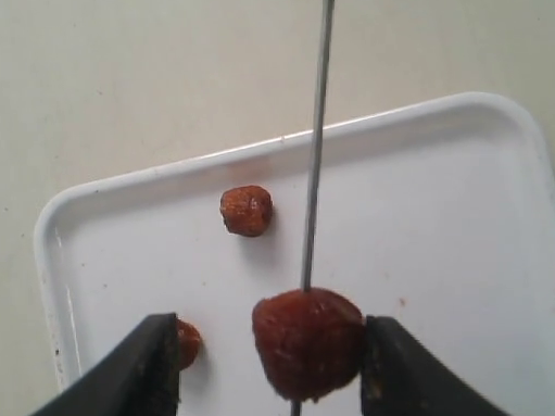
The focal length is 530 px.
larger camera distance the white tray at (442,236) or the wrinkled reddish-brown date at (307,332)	the white tray
